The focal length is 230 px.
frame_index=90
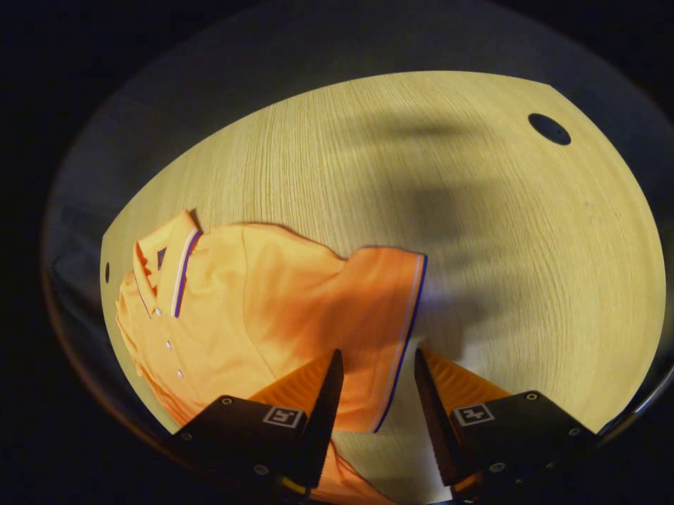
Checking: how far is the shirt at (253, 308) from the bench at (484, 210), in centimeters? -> Approximately 19.4 cm.
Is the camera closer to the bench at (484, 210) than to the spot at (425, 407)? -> No.
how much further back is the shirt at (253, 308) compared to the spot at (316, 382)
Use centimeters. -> Approximately 6.2 cm.
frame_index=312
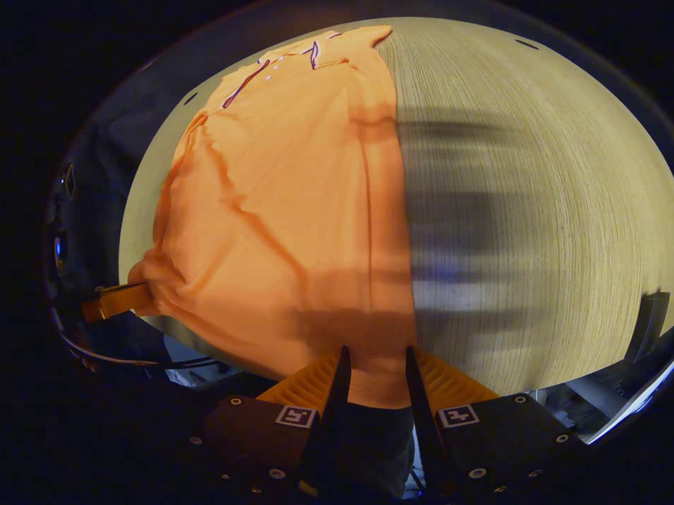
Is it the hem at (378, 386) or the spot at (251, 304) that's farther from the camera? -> The spot at (251, 304).
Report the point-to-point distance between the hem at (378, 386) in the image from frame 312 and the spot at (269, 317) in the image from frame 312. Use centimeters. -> Approximately 10.3 cm.
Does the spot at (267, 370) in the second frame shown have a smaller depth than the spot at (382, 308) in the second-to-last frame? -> No.
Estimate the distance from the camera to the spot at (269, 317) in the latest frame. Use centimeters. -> Approximately 16.6 cm.
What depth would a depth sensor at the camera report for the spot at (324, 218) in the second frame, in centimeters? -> Approximately 15.8 cm.
